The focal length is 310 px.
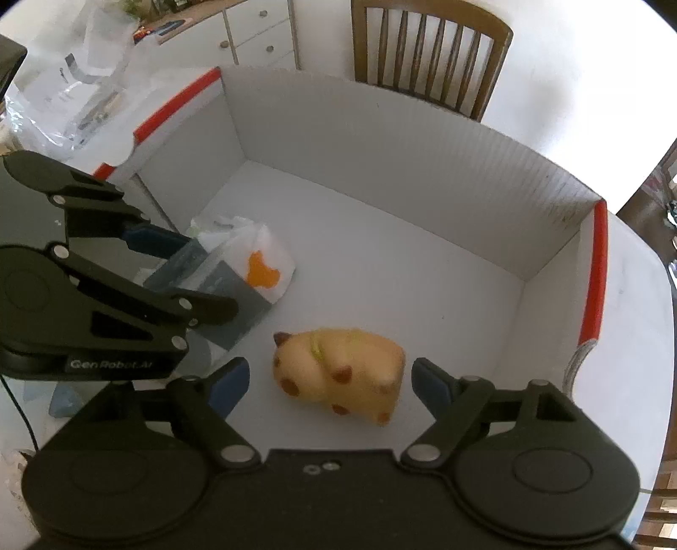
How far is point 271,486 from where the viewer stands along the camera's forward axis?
4.7 centimetres

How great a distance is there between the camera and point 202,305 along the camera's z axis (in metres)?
0.151

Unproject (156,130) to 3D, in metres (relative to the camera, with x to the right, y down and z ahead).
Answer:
(-0.128, -0.116, 0.183)

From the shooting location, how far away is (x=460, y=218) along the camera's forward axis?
20.9 cm

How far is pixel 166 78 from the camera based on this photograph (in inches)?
15.64

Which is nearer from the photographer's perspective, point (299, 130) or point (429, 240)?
point (299, 130)

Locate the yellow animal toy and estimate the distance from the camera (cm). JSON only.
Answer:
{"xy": [338, 374], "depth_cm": 15.2}

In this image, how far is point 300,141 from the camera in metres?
0.227

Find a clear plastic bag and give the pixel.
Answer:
(71,85)

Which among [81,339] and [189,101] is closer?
[81,339]

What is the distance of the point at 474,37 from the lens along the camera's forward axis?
587 mm

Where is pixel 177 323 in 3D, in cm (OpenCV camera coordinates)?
(-6.7, 1.5, 12.3)

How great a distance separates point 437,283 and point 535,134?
92.3 centimetres

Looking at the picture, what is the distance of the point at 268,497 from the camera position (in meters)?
0.044

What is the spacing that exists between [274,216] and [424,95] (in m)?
0.866

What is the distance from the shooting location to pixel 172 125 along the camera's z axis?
0.630 ft

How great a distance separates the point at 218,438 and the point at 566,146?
3.695ft

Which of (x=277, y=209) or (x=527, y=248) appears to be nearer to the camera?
(x=527, y=248)

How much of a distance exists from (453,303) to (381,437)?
0.109 m
